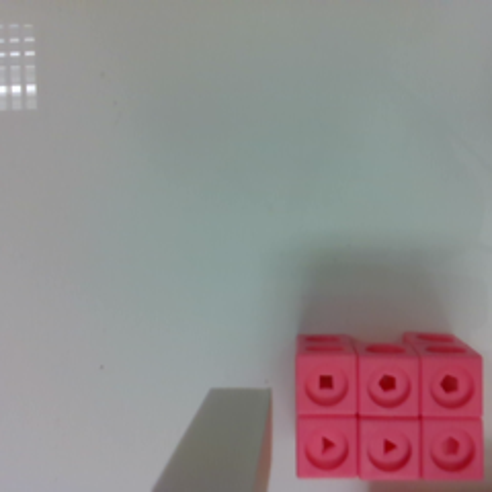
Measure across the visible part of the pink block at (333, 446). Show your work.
True size ≈ 1.8 cm
Edge pixels: (298, 446), (355, 446)
Apparent size = 355 - 298 = 57 px
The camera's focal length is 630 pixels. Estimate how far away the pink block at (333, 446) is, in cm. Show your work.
Distance from the camera = focal length · true size / apparent size = 630 · 1.8 / 57 = 19.9 cm
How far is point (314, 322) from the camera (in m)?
0.237
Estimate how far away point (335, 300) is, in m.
0.237
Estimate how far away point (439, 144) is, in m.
0.238
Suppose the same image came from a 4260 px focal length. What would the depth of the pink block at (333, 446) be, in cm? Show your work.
Distance from the camera = focal length · true size / apparent size = 4260 · 1.8 / 57 = 134.5 cm
